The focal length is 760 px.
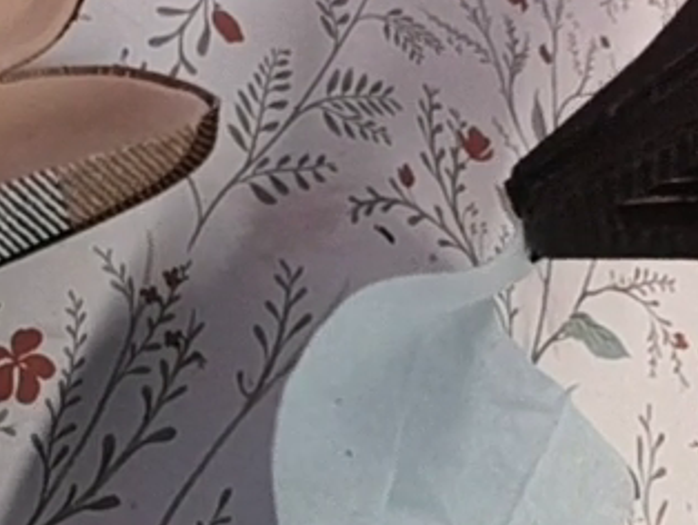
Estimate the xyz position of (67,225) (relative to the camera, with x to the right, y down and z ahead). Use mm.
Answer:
(-38, -5, 97)

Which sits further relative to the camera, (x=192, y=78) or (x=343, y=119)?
(x=343, y=119)

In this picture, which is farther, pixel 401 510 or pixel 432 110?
pixel 432 110

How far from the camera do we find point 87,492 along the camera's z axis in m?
0.128

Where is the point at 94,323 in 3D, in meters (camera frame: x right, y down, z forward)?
(-0.049, 0.012, 0.140)

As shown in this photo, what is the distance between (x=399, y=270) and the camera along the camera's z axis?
0.610 feet

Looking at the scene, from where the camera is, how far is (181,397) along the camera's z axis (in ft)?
0.475

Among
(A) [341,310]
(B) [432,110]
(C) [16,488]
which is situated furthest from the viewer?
(B) [432,110]

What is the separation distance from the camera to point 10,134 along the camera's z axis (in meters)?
0.119

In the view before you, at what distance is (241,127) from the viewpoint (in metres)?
0.176

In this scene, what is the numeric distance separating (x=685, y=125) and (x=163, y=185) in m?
0.082

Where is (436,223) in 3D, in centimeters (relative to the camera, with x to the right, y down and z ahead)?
(2.3, -1.0, 19.8)

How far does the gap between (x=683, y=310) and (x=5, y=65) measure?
0.734 ft

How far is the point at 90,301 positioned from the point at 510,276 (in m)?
0.111

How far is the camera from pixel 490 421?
0.184 m

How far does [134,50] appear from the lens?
0.168 m

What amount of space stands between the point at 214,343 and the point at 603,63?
0.671 feet

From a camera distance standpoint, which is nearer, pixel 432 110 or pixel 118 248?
pixel 118 248

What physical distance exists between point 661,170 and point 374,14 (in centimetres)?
12.3

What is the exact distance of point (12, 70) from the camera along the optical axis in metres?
0.140

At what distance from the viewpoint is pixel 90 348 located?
0.138 meters

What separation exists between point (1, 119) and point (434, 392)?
0.375ft

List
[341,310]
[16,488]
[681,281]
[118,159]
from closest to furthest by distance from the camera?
[118,159], [16,488], [341,310], [681,281]
